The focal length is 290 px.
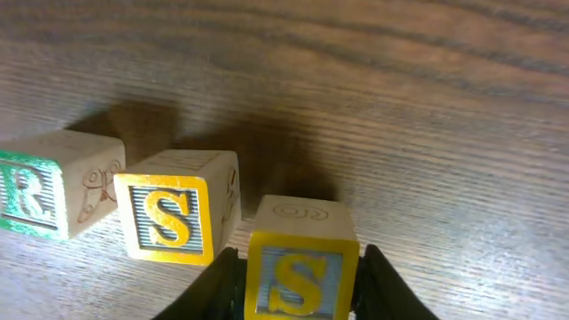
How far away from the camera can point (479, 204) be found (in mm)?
104

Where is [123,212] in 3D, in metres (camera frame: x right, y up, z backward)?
(-0.051, -0.017, -0.091)

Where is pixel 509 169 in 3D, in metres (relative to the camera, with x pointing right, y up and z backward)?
(0.079, -0.004, -0.099)

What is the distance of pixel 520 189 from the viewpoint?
10.0 centimetres

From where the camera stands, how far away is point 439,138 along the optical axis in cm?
10.0

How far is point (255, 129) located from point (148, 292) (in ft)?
0.324

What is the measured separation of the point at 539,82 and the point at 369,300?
88mm

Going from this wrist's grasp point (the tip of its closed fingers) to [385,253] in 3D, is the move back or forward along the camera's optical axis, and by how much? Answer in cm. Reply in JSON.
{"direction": "forward", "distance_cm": 2.0}

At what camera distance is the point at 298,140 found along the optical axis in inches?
4.25

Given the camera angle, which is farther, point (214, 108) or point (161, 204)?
point (214, 108)

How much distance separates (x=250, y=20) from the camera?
0.099 m

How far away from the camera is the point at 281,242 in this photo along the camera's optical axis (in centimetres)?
7.6

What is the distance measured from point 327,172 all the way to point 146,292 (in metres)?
0.107

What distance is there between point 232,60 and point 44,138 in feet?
0.256

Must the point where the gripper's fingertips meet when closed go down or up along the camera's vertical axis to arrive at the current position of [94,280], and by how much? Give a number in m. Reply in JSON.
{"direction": "down", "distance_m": 0.026}

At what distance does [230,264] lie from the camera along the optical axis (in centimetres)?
7.6

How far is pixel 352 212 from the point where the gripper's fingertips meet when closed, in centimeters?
3.6

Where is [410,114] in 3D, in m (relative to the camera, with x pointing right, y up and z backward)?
(0.044, 0.016, -0.099)

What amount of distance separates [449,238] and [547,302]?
4.5 cm

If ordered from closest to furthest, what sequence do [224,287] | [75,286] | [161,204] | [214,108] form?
[224,287], [161,204], [214,108], [75,286]

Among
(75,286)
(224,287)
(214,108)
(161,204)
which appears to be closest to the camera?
(224,287)

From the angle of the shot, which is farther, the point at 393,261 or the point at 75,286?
the point at 75,286

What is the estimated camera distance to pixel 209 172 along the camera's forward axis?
89 mm

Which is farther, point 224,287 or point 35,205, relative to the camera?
point 35,205

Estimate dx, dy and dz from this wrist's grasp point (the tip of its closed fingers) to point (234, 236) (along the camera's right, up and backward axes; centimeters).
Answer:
(-2.0, 0.2, -2.9)

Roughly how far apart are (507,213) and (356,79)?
0.073 metres

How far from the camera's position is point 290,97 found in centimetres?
10.4
